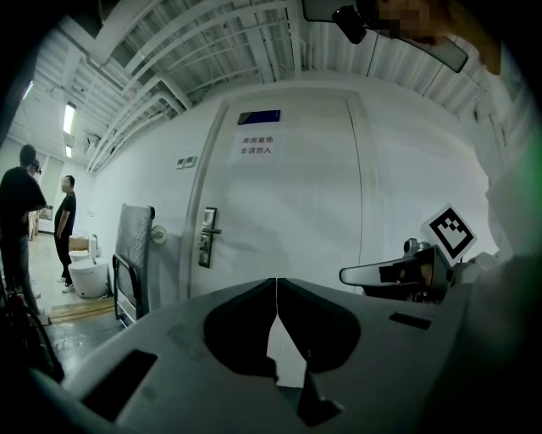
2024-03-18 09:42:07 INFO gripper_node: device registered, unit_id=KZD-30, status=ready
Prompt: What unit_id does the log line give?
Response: The unit_id is KZD-30.

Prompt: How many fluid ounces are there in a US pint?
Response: There are 16 US fluid ounces in a US pint.

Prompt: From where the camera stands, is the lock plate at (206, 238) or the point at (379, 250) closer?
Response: the point at (379, 250)

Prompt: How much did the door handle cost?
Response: Can't tell from a photo.

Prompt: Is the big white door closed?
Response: Yes, it's shut.

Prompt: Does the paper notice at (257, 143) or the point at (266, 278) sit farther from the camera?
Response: the paper notice at (257, 143)

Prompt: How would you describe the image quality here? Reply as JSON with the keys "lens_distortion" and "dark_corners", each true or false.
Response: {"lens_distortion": true, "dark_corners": true}

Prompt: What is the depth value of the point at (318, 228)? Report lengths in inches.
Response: 22.0 inches

